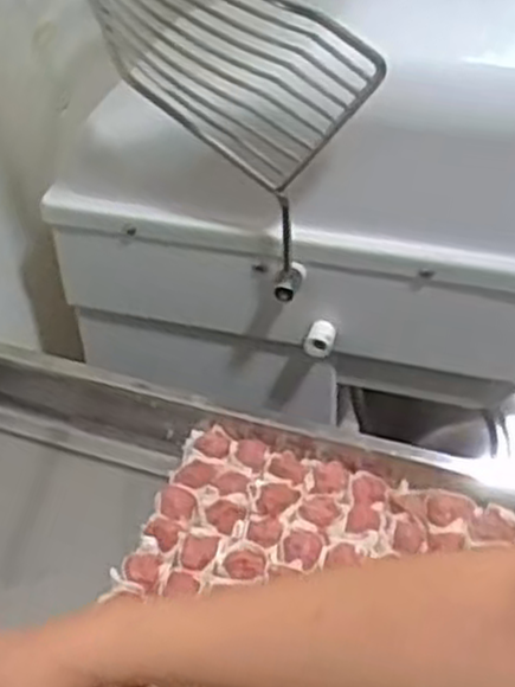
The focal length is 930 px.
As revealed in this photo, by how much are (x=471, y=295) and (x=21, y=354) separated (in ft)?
1.213

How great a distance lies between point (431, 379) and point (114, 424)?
0.304 m

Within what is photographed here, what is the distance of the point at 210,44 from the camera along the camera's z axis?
0.660 metres

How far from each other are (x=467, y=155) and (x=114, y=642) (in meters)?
0.491

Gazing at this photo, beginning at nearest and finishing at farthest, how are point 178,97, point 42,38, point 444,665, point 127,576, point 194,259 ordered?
point 444,665 < point 127,576 < point 178,97 < point 194,259 < point 42,38

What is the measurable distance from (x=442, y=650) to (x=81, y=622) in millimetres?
170

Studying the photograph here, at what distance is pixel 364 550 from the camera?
0.613 metres

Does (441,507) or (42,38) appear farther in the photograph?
(42,38)

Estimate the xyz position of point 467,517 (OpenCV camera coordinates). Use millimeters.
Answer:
(133, 109, 622)

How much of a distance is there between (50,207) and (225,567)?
15.58 inches

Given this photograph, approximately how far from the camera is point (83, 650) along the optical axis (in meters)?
0.442

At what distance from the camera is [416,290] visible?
788 mm

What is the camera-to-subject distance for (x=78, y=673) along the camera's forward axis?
17.40 inches

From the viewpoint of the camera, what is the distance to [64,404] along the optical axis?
0.733 meters

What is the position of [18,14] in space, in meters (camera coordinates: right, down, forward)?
(-0.243, -0.333, 0.905)

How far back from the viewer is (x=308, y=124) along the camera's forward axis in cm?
70.2

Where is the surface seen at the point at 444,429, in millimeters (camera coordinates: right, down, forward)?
(249, 112, 1292)

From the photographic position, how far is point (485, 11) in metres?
0.941

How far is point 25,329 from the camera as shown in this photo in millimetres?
946

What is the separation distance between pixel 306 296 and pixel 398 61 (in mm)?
402

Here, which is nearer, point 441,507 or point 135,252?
point 441,507

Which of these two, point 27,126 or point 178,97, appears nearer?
point 178,97

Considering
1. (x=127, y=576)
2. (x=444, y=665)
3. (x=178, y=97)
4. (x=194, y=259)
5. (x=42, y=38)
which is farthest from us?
(x=42, y=38)
